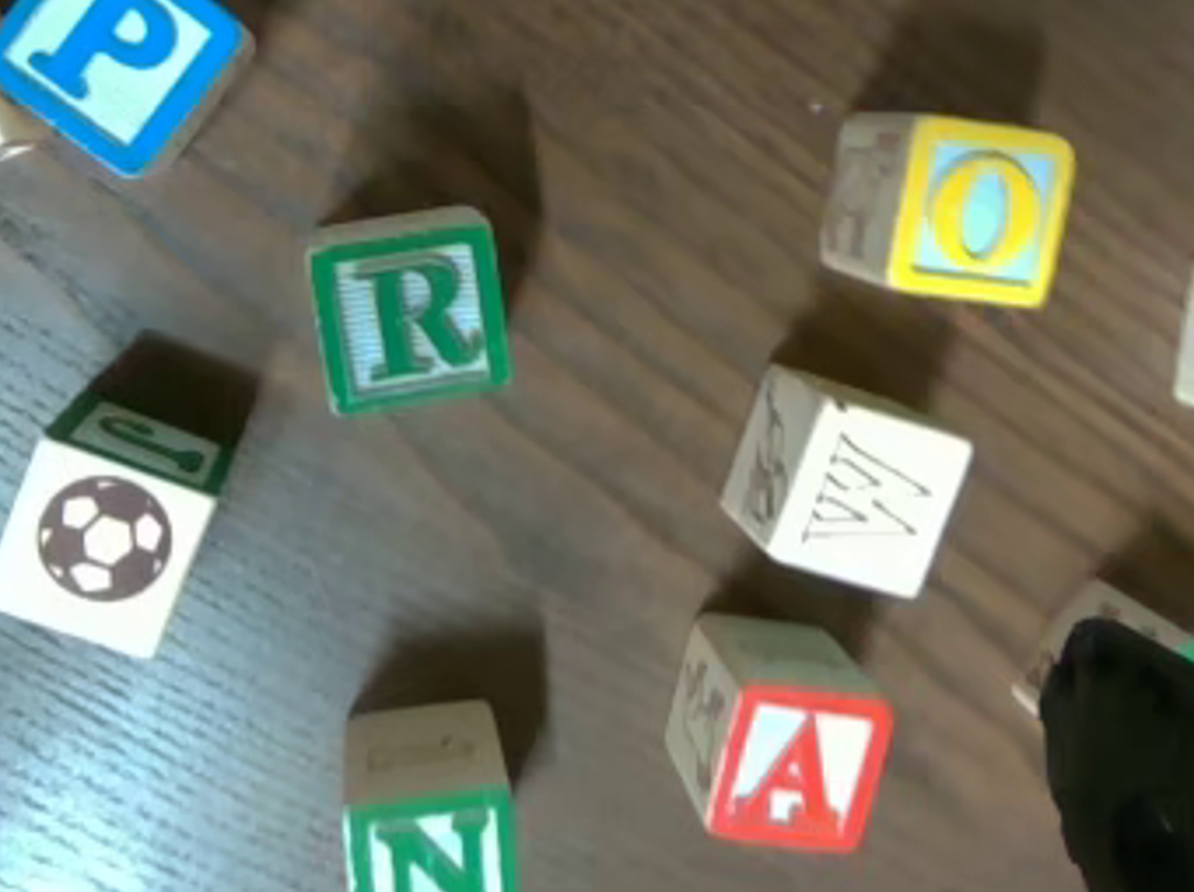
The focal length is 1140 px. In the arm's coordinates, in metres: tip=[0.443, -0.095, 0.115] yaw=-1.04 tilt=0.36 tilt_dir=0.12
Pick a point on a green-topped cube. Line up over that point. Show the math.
Green-topped cube: pixel (404, 281)
Where the gripper would land: (400, 421)
Gap right in the image ≈ 0.001 m
Gap up in the image ≈ 0.023 m
Image right, in the arm's axes = (cos(yaw), sin(yaw)) = (cos(-1.04), sin(-1.04)) = (0.506, -0.862)
Image up, in the arm's axes = (-sin(yaw), cos(yaw)) = (0.862, 0.506)
Move = gap right * image right + gap up * image up = 0.001 * (0.506, -0.862) + 0.023 * (0.862, 0.506) = (0.020, 0.011) m
New position = tip + move = (0.443, -0.095) + (0.020, 0.011) = (0.463, -0.084) m
Length of the move = sqrt(0.020^2 + 0.011^2) = 0.023 m
Lined up before moving (within 0.02 m)? 0.023 >= 0.02, so no
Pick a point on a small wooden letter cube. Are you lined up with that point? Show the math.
Small wooden letter cube: pixel (428, 781)
Where the gripper would land: (400, 421)
Gap right in the image ≈ 0.005 m
Gap up in the image ≈ -0.068 m
Image right, in the arm's axes = (cos(yaw), sin(yaw)) = (cos(-1.04), sin(-1.04)) = (0.506, -0.862)
Image up, in the arm's axes = (-sin(yaw), cos(yaw)) = (0.862, 0.506)
Move = gap right * image right + gap up * image up = 0.005 * (0.506, -0.862) + (-0.068) * (0.862, 0.506) = (-0.056, -0.039) m
New position = tip + move = (0.443, -0.095) + (-0.056, -0.039) = (0.387, -0.134) m
Length of the move = sqrt((-0.056)^2 + (-0.039)^2) = 0.068 m
Lined up (within 0.02 m)? 0.068 >= 0.02, so no
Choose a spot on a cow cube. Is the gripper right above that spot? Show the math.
Cow cube: pixel (779, 718)
Where the gripper would land: (400, 421)
Gap right in the image ≈ 0.067 m
Gap up in the image ≈ -0.056 m
Image right, in the arm's axes = (cos(yaw), sin(yaw)) = (cos(-1.04), sin(-1.04)) = (0.506, -0.862)
Image up, in the arm's axes = (-sin(yaw), cos(yaw)) = (0.862, 0.506)
Move = gap right * image right + gap up * image up = 0.067 * (0.506, -0.862) + (-0.056) * (0.862, 0.506) = (-0.014, -0.086) m
New position = tip + move = (0.443, -0.095) + (-0.014, -0.086) = (0.429, -0.181) m
Length of the move = sqrt((-0.014)^2 + (-0.086)^2) = 0.087 m
Lined up (within 0.02 m)? 0.087 >= 0.02, so no
